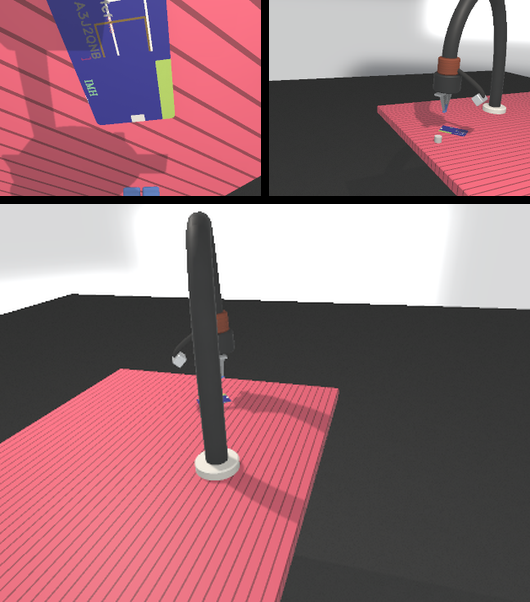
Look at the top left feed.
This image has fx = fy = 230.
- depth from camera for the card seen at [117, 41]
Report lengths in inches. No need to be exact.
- Approx. 5in
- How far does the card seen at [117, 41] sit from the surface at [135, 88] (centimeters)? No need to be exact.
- Approx. 3cm
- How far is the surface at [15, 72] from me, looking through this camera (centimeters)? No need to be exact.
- Approx. 14cm
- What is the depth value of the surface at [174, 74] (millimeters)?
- Approx. 135mm
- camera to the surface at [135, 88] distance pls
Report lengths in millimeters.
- Approx. 142mm
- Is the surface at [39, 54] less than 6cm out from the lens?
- No
